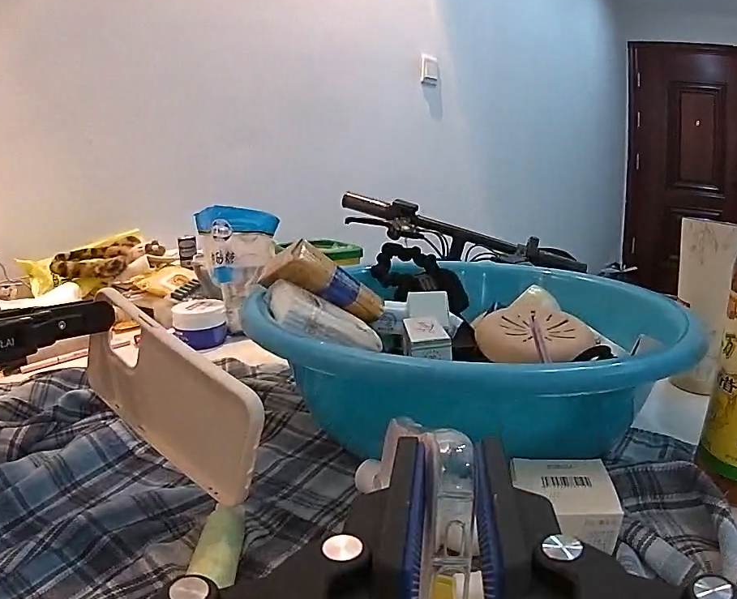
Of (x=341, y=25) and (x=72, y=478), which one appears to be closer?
(x=72, y=478)

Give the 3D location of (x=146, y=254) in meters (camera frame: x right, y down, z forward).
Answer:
(-0.361, -0.075, 0.748)

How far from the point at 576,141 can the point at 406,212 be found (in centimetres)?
215.7

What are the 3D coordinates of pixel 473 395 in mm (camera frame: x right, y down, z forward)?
(46, 42, 214)

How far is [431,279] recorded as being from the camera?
488 millimetres

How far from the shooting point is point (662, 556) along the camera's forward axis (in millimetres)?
182

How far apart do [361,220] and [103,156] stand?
0.511 meters

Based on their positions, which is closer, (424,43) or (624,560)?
(624,560)

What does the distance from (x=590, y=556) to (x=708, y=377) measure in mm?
426

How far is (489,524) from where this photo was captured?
8.4 centimetres

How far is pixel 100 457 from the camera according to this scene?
0.310 metres

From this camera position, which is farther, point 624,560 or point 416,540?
point 624,560

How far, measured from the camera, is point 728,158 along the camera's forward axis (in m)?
3.029

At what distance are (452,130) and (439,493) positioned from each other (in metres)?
1.685

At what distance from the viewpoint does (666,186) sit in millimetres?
3428

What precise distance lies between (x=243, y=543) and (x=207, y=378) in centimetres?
9.1

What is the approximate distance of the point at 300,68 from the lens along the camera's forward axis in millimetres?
1116

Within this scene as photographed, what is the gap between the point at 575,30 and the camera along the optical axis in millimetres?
2406

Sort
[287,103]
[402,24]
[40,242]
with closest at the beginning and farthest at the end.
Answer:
[40,242]
[287,103]
[402,24]

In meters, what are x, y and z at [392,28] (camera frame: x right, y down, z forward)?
(0.048, -0.801, 1.323)

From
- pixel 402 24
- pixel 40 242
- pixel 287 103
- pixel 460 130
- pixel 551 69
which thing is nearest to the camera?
pixel 40 242

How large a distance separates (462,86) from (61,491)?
5.633 feet

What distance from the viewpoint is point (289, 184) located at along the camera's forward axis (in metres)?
1.164
